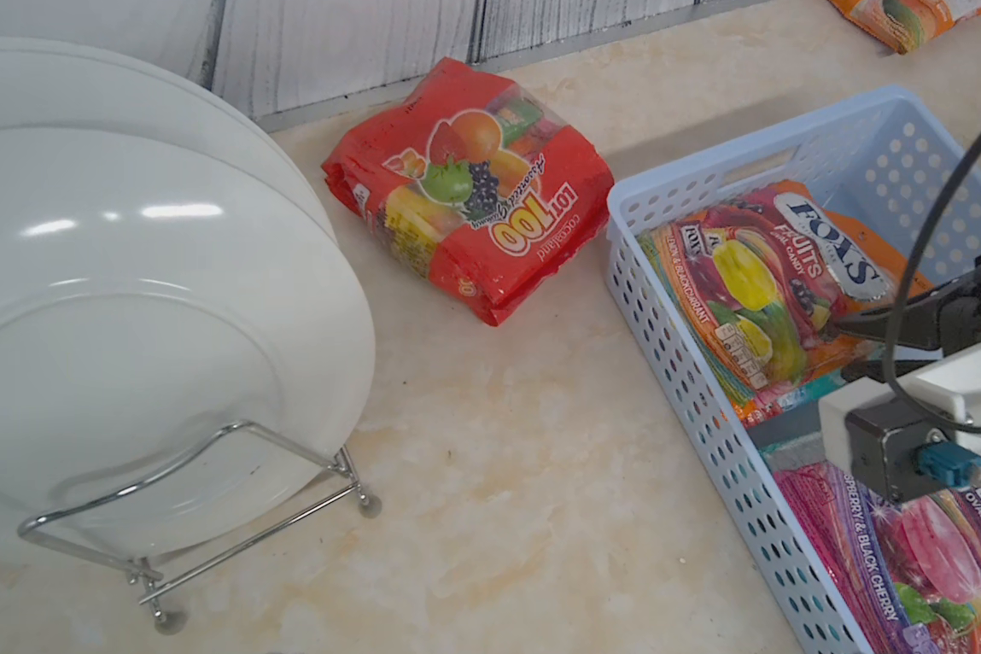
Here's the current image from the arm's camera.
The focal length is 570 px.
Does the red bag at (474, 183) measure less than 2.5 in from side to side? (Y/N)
N
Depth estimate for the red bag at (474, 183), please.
Estimated at 0.379 m.
